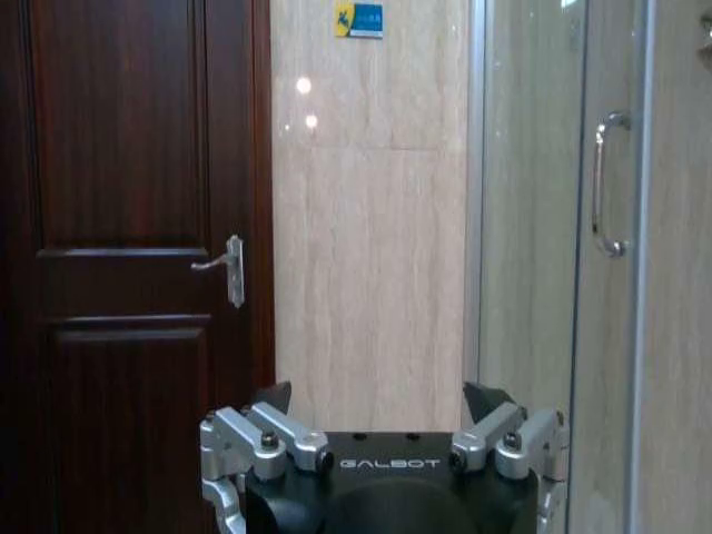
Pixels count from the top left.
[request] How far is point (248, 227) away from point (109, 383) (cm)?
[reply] 52.5 centimetres
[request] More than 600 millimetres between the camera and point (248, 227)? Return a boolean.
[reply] true
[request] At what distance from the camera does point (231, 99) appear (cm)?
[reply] 98.5 centimetres
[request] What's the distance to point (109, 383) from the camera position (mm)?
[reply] 984 millimetres
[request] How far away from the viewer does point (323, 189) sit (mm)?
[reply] 936 millimetres
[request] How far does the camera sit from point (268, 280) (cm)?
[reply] 90.8 centimetres
